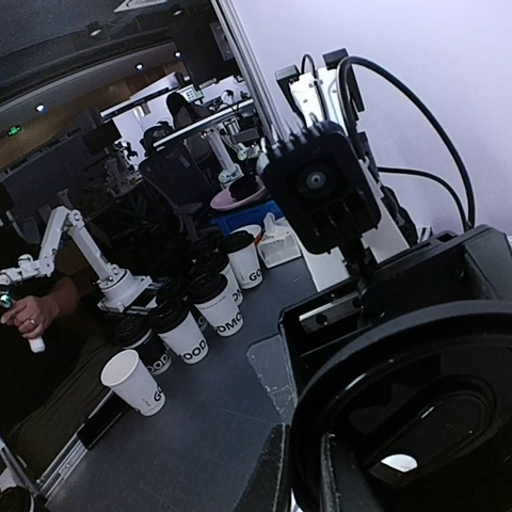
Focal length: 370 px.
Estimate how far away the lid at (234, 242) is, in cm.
86.7
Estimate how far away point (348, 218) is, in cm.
15.1
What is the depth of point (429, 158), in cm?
72.1
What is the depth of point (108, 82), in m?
3.67
